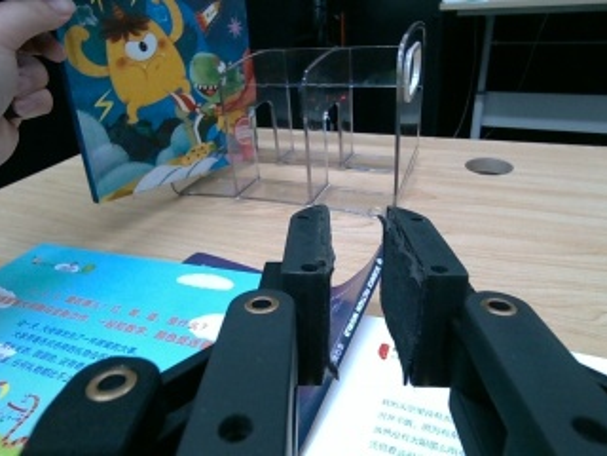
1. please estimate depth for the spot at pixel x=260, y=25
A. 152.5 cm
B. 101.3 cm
A
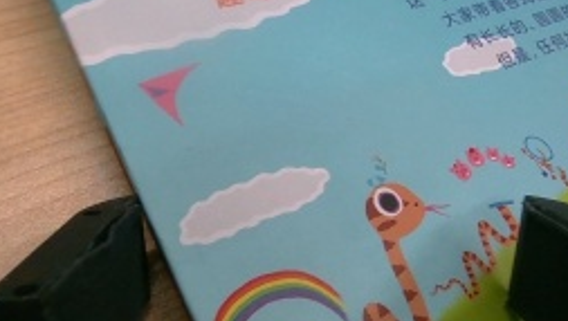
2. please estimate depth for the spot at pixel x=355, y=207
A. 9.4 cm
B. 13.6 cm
A
